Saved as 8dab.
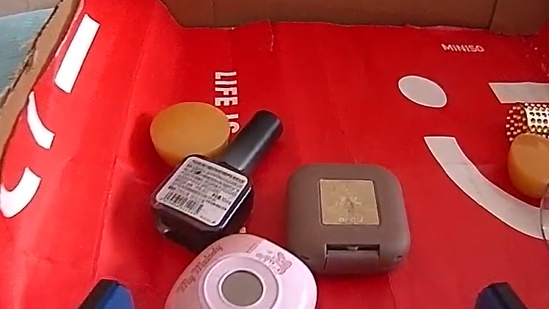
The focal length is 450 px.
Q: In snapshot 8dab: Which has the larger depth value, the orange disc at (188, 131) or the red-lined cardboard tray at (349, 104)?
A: Of the orange disc at (188, 131) and the red-lined cardboard tray at (349, 104), the one farther from the camera is the red-lined cardboard tray.
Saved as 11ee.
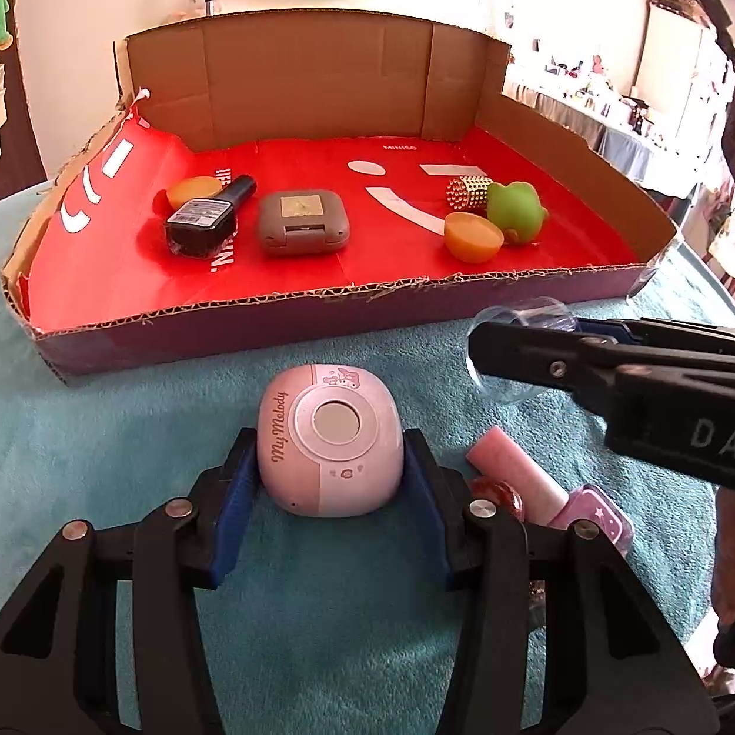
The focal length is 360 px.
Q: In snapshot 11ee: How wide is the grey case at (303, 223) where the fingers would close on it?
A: The grey case at (303, 223) measures 5 centimetres across.
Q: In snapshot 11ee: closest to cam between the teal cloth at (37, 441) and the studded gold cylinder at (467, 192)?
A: Of the teal cloth at (37, 441) and the studded gold cylinder at (467, 192), the shallower in depth is the teal cloth.
